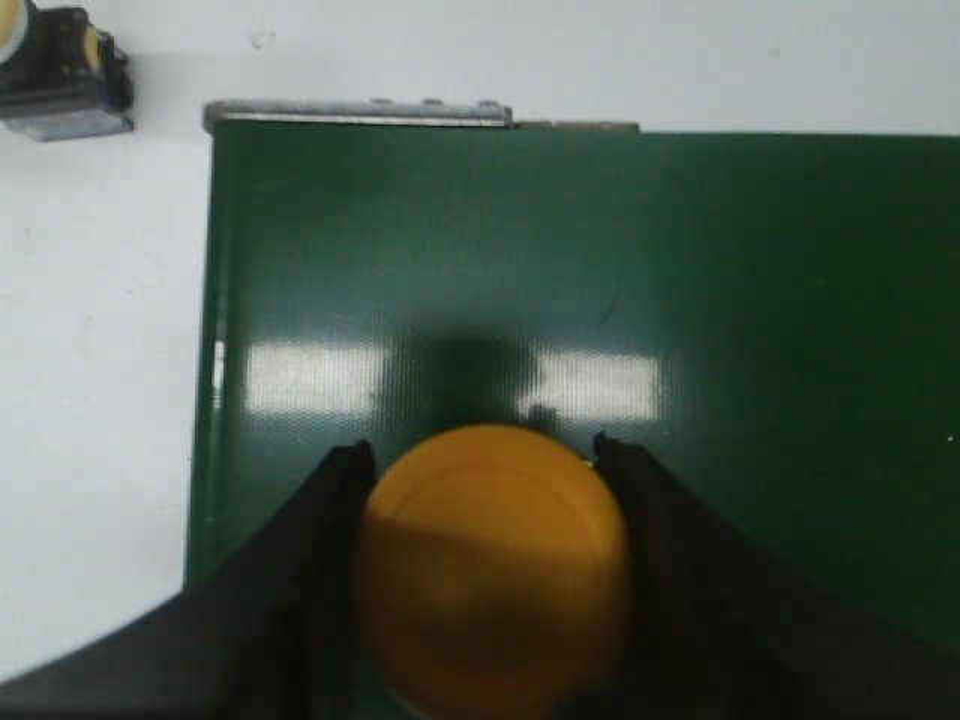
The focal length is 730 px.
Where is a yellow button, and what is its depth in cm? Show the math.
Pixel: (495, 548)
Endpoints: (356, 573), (629, 573)
Size in pixels = 629 − 356 = 273 px
Real size ≈ 3.9 cm
Distance = focal length × real size ÷ size in pixels = 730 × 3.9 ÷ 273 = 10.4 cm
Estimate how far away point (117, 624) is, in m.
0.247
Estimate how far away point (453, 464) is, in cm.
10.8
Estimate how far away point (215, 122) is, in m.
0.190
